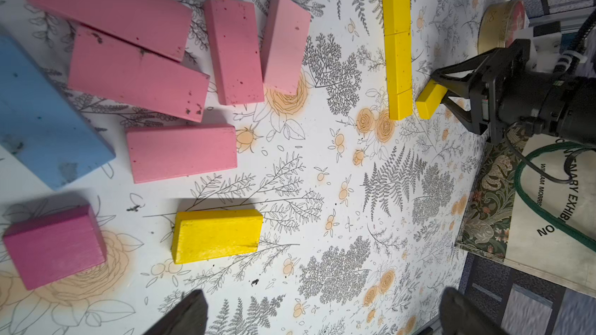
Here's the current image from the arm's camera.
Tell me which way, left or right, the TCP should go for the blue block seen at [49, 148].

left

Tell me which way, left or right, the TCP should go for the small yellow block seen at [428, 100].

right

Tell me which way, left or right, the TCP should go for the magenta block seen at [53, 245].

left

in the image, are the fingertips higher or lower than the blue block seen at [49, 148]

lower

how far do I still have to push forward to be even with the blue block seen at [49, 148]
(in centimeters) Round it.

4cm

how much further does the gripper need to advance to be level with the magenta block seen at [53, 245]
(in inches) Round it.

1in

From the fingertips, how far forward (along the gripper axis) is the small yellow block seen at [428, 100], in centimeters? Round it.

27cm

